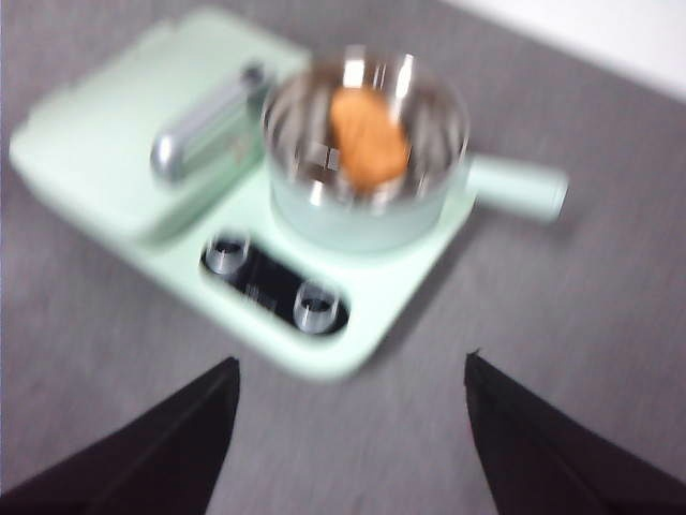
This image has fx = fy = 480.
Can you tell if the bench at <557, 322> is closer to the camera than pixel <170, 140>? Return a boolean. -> false
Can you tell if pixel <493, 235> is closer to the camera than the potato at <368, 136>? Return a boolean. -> false
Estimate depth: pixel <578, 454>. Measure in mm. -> Looks like 76 mm.
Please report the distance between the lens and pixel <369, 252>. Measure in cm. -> It's about 38.7 cm away.
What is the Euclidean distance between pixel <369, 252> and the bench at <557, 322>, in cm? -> Approximately 19.1 cm.
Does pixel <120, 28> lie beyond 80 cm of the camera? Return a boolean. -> false
